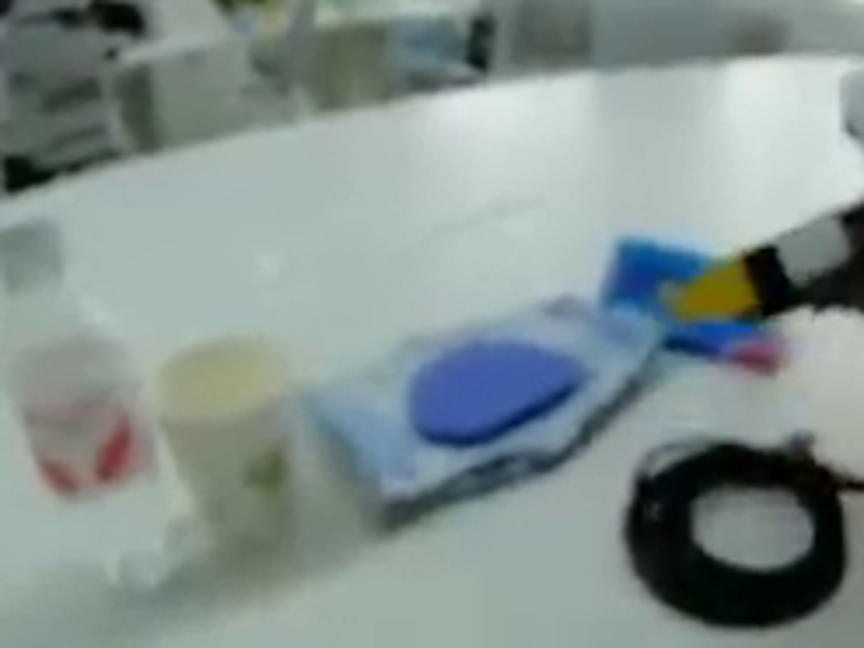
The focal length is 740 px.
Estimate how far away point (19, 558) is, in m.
0.331
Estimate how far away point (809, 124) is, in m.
1.055
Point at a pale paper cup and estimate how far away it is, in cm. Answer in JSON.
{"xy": [225, 390], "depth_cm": 31.5}
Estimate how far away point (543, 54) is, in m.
2.338
